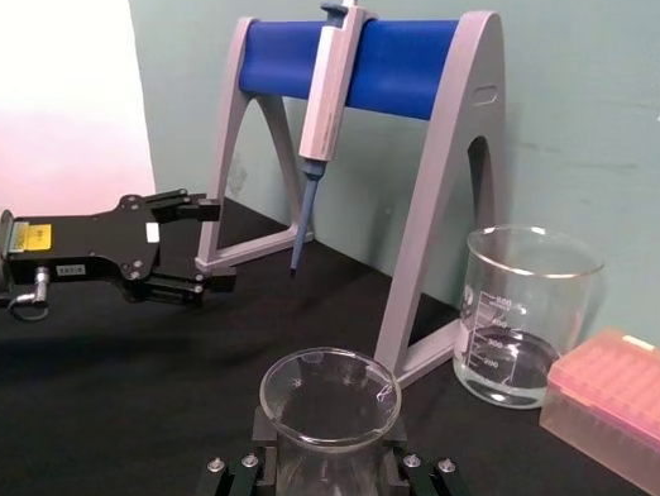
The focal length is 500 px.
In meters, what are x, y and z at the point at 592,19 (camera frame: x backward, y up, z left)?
(-0.360, 0.159, -0.183)

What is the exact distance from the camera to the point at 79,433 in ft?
1.113

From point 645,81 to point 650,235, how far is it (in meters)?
0.106

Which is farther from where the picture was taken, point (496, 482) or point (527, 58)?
point (527, 58)

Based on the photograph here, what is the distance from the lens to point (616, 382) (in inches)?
13.05

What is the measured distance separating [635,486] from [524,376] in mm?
91

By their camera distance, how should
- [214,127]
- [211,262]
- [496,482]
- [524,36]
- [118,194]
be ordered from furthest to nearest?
[118,194], [214,127], [211,262], [524,36], [496,482]

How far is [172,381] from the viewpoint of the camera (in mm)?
395

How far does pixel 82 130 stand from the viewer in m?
0.948

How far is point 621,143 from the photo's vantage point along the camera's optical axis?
14.39 inches

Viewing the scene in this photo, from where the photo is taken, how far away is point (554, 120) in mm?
398

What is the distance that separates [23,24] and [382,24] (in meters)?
0.753

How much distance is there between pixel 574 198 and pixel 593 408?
16.2 centimetres

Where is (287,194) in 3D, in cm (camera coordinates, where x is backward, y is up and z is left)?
(-63.9, 6.8, 5.5)

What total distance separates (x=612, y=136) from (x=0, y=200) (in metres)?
0.981

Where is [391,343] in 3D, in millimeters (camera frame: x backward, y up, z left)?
(-382, -73, -47)

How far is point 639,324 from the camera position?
38.6cm

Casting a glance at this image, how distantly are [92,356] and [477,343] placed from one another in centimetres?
32.2

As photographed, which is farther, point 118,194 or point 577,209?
point 118,194

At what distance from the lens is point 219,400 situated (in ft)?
1.234

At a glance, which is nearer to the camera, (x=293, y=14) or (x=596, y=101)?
(x=596, y=101)

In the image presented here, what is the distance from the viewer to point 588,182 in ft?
1.278

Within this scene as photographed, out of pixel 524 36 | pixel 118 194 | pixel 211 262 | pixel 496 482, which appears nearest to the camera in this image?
pixel 496 482
